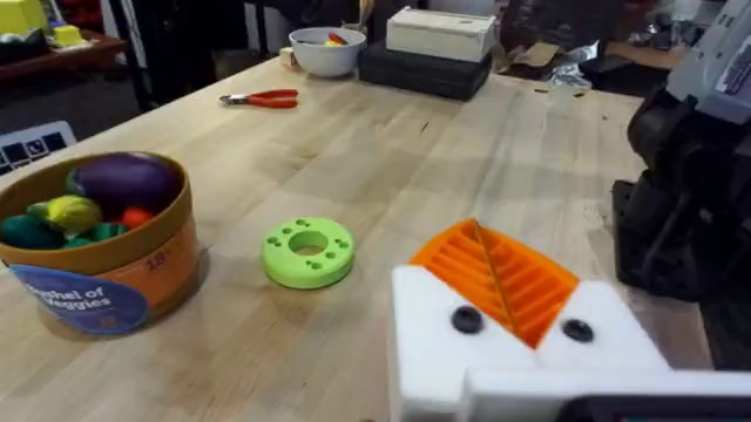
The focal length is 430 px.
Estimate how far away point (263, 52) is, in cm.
255.0
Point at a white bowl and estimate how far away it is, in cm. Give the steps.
Position in the image: (326, 62)
Endpoints: (293, 52), (358, 52)
Apparent size = 358 - 293 = 65 px
True size ≈ 12.4 cm
Distance = focal length * true size / apparent size = 430 * 12.4 / 65 = 82.0 cm
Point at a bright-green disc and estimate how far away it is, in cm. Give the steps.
Position in the image: (309, 245)
Endpoints: (262, 253), (353, 253)
Apparent size = 353 - 262 = 91 px
True size ≈ 8.5 cm
Distance = focal length * true size / apparent size = 430 * 8.5 / 91 = 40.2 cm
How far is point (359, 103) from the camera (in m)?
0.76
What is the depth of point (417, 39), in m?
0.81
